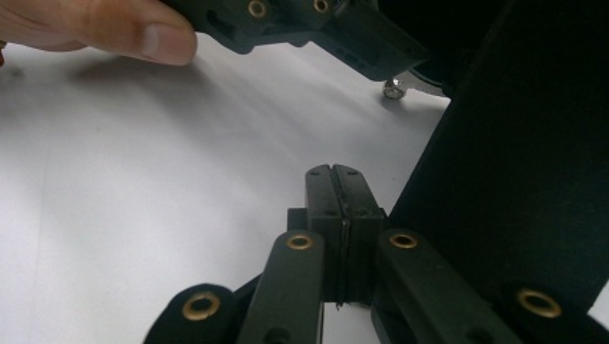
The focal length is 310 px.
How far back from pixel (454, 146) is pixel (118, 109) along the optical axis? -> 0.083m.
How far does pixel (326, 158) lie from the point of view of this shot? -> 0.147m.
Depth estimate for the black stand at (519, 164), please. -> 0.088m.
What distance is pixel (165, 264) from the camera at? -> 0.118m.
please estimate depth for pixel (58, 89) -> 0.172m.
